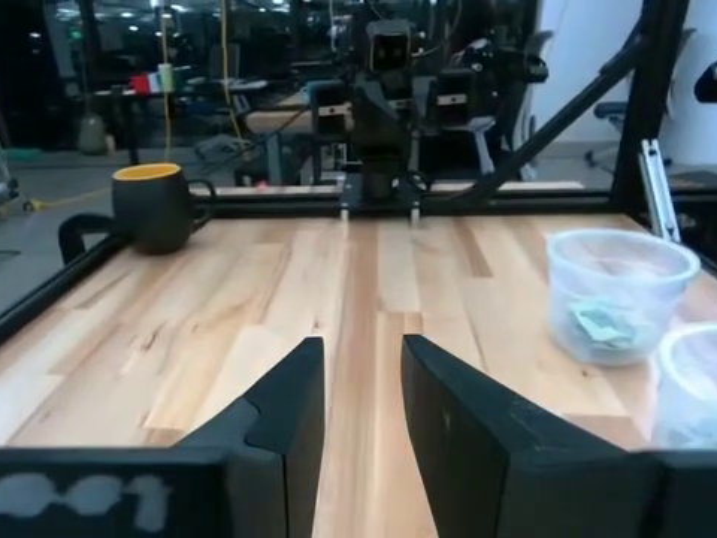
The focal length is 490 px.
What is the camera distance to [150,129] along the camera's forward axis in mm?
3790

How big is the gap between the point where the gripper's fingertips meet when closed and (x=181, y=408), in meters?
0.30

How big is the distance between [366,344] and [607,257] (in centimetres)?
22.3

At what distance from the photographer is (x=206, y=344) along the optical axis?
1.435 feet

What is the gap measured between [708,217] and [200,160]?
133.67 inches

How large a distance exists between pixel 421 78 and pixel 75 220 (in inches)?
19.45

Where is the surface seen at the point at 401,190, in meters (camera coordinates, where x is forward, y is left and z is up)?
(0.758, -0.064, 0.122)

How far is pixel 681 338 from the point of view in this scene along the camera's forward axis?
0.29 metres

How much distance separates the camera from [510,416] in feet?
0.23

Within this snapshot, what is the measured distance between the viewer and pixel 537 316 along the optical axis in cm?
47.8

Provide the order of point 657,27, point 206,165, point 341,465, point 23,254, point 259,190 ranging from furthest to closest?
point 206,165 → point 23,254 → point 259,190 → point 657,27 → point 341,465

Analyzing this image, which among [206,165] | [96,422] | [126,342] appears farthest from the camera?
[206,165]

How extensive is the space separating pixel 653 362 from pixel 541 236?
11.39 inches

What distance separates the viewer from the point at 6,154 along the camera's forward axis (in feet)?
13.83

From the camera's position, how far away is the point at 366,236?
68.2 centimetres

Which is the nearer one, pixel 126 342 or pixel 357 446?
pixel 357 446

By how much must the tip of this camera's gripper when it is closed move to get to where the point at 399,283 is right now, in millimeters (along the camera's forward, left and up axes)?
(437, -43, 4)

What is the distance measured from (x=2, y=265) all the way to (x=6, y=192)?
3.159 feet

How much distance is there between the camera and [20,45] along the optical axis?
3.84 m

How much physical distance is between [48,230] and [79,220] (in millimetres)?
3040

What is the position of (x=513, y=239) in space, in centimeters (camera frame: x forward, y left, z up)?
(66.0, -20.4, 3.9)

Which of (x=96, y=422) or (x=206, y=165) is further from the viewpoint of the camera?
(x=206, y=165)

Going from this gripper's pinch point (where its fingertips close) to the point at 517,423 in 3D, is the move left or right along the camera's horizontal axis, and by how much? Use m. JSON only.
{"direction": "right", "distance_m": 0.020}

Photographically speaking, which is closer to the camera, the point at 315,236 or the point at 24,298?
the point at 24,298

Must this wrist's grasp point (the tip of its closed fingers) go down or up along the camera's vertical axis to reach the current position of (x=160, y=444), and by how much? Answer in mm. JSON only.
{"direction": "down", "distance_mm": 102}

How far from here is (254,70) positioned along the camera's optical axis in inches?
142.61

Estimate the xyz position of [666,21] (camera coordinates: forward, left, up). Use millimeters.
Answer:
(643, -391, 315)
